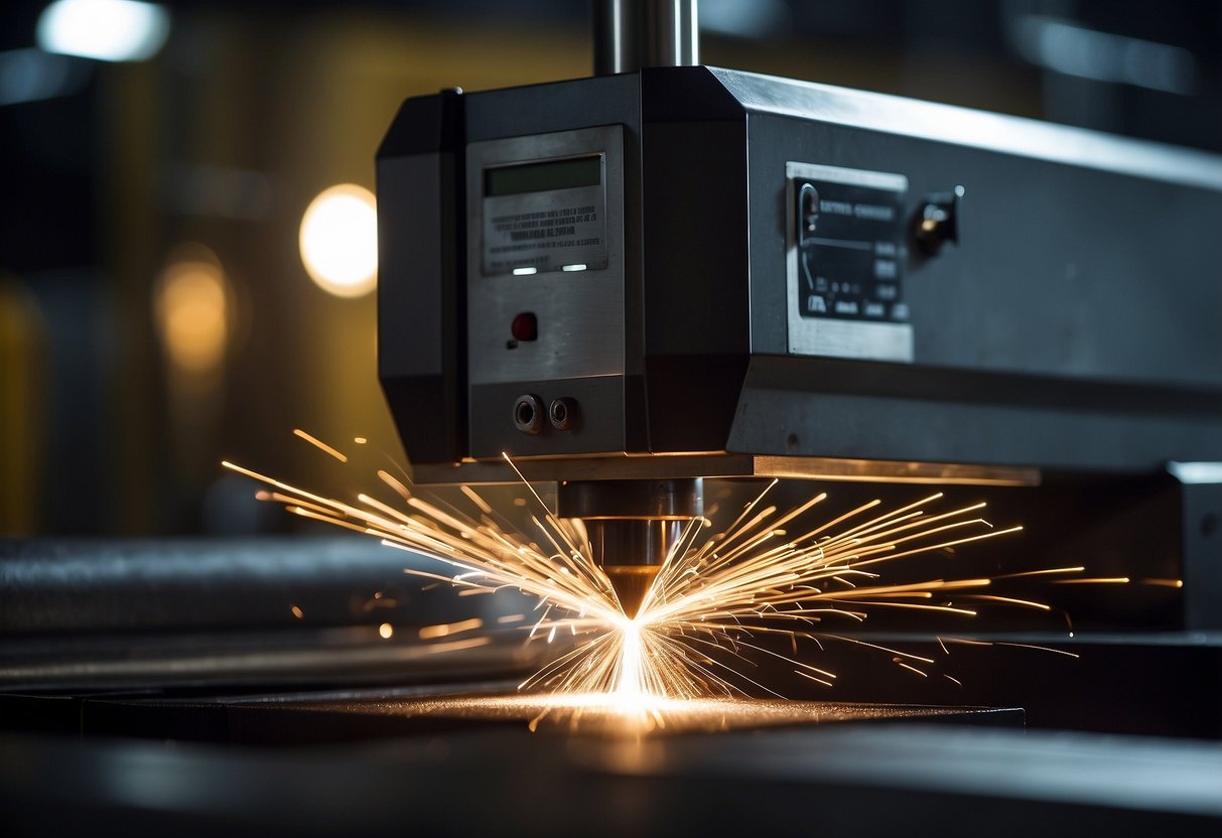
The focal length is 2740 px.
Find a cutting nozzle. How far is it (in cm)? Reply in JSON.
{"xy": [632, 528], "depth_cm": 117.1}
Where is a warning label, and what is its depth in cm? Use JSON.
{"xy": [544, 231], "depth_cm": 117.0}
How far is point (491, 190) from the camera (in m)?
1.195
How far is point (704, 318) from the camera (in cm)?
113.8
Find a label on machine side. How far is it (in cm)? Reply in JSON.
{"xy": [847, 263], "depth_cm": 119.0}
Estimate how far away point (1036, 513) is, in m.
1.326
